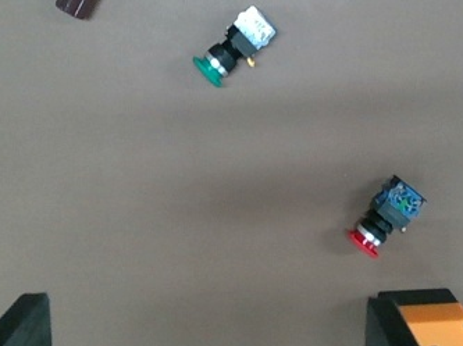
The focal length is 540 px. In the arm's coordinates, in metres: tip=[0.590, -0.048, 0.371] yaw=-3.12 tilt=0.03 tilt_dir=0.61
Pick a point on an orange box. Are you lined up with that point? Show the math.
Orange box: pixel (433, 323)
Where the gripper would land: (243, 123)
Offset right in the picture ≈ 0.175 m
Offset up in the picture ≈ -0.182 m
Picture right, in the arm's axes = (cos(yaw), sin(yaw)) = (cos(-3.12), sin(-3.12)) = (-1.000, -0.022)
Picture up, in the arm's axes = (-sin(yaw), cos(yaw)) = (0.022, -1.000)
Move = offset right × picture right + offset up × picture up = 0.175 × (-1.000, -0.022) + (-0.182) × (0.022, -1.000) = (-0.179, 0.178) m
New position = tip + move = (0.590, -0.048) + (-0.179, 0.178) = (0.411, 0.130) m
Distance to move = √((-0.179)² + 0.178²) = 0.252 m
Lined up (within 0.02 m)? 0.252 ≥ 0.02, so no
